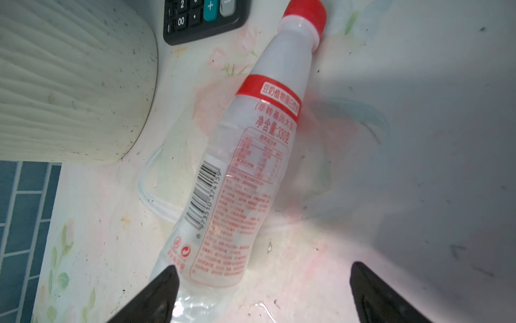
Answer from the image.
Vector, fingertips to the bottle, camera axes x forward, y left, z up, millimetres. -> (6, 11, 48)
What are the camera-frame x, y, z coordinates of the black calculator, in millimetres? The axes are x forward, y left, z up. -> (188, 68, 144)
